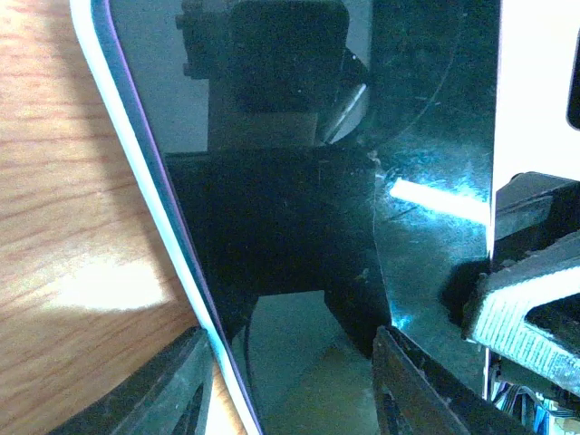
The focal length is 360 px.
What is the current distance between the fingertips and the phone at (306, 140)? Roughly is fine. The gap is 6 cm.
